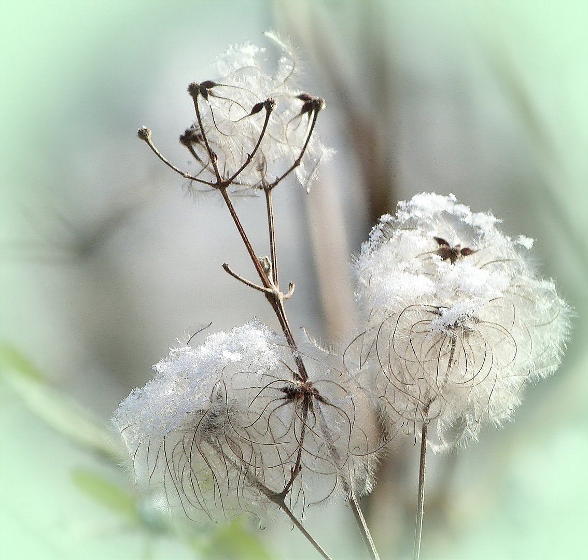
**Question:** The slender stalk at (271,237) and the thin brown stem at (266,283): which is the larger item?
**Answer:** thin brown stem

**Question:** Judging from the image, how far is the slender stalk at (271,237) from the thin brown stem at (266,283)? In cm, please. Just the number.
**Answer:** 1.3

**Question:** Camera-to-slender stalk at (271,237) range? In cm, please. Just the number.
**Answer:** 13.0

